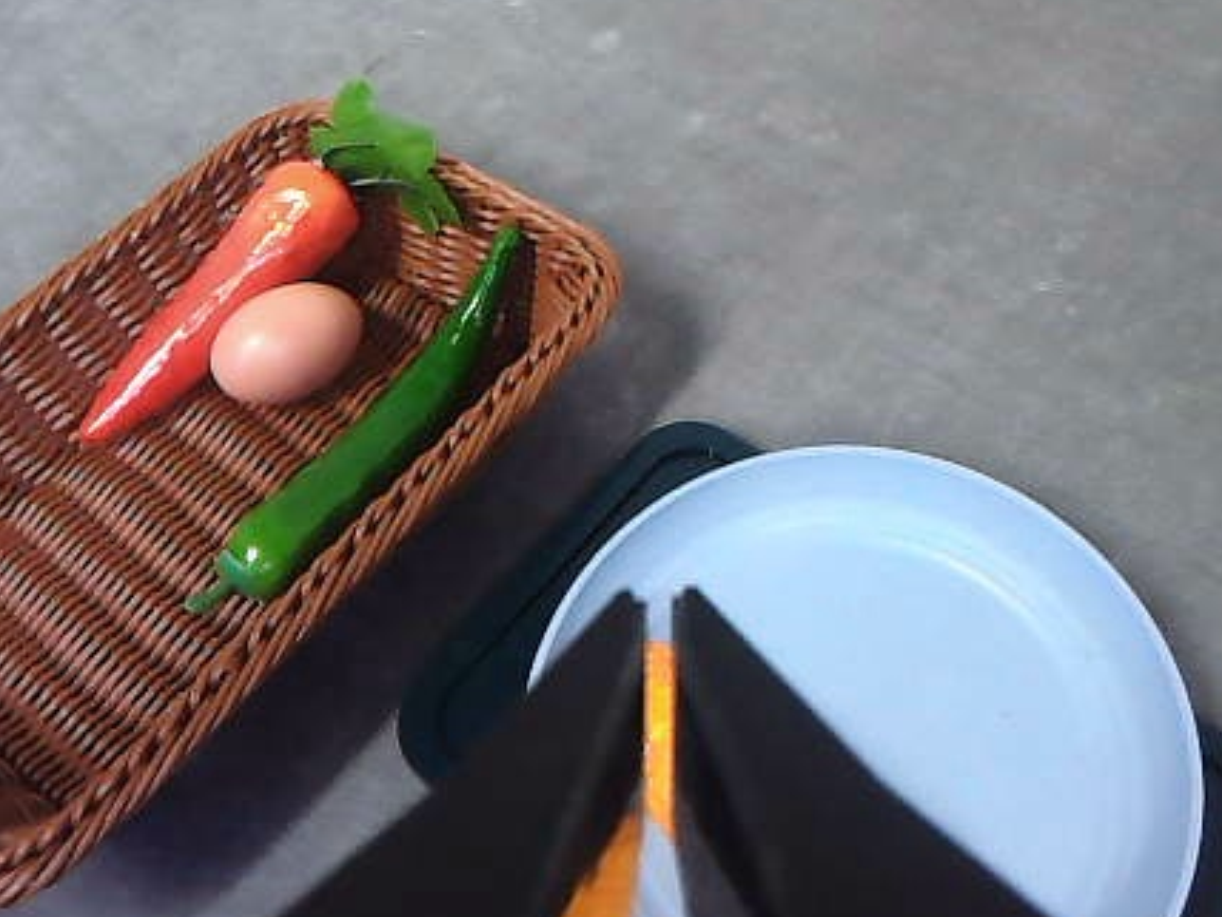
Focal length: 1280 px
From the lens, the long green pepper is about 45.6 centimetres away.
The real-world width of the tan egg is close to 5.7 centimetres.
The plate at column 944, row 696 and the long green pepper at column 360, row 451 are 21.5 centimetres apart.
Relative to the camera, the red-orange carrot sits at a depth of 49.8 centimetres.
